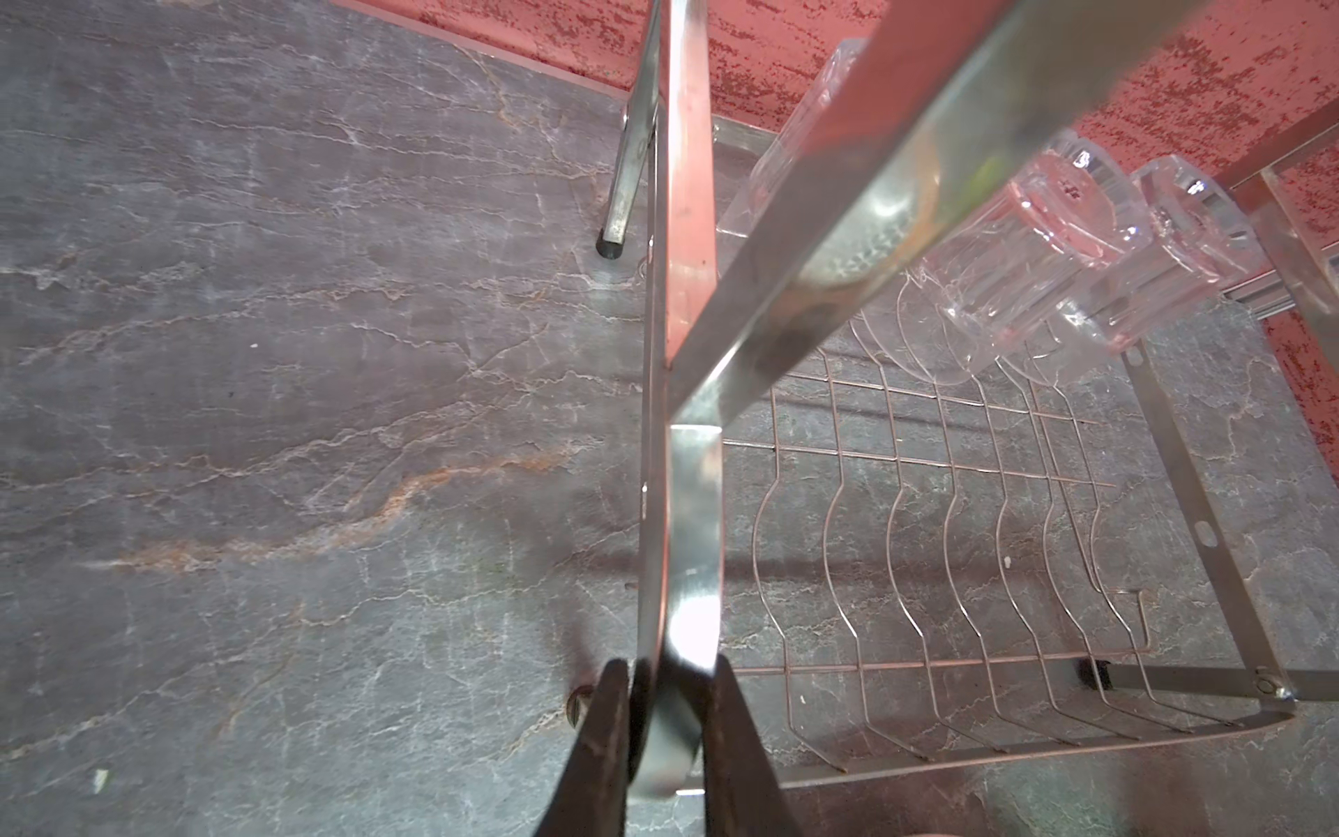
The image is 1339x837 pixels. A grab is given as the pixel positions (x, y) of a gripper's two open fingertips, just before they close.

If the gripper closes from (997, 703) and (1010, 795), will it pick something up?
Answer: Yes

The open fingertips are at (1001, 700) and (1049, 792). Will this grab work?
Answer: Yes

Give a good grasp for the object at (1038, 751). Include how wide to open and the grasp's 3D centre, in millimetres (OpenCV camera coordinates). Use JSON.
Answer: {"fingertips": [[1002, 718], [1017, 778]], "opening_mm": 25, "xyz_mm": [184, 165, 250]}

